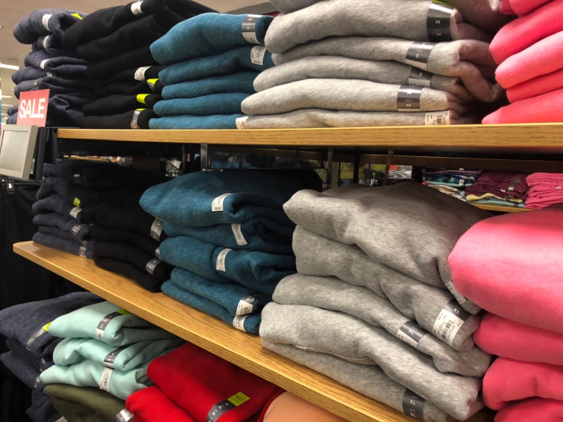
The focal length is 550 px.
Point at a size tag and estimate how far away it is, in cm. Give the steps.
Pixel: (450, 322)
Edges: (441, 339), (459, 304)
Span in the image = √((459 - 441)² + (339 - 304)²) = 39 px
Physical span ≈ 5.3 cm
Distance from the camera = focal length · physical span / span in the image = 550 · 5.3 / 39 = 74.7 cm
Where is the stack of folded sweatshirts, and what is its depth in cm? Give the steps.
Pixel: (225, 240)
Edges: (208, 171), (248, 331)
Span in the image = √((248 - 208)² + (331 - 171)²) = 165 px
Physical span ≈ 32.1 cm
Distance from the camera = focal length · physical span / span in the image = 550 · 32.1 / 165 = 107.0 cm
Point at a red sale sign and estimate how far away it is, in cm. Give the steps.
Pixel: (33, 107)
Edges: (27, 123), (40, 89)
Span in the image = √((40 - 27)² + (123 - 89)²) = 36 px
Physical span ≈ 9.9 cm
Distance from the camera = focal length · physical span / span in the image = 550 · 9.9 / 36 = 151.2 cm
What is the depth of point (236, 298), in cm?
101.4
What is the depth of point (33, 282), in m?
1.870
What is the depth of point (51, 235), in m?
1.585
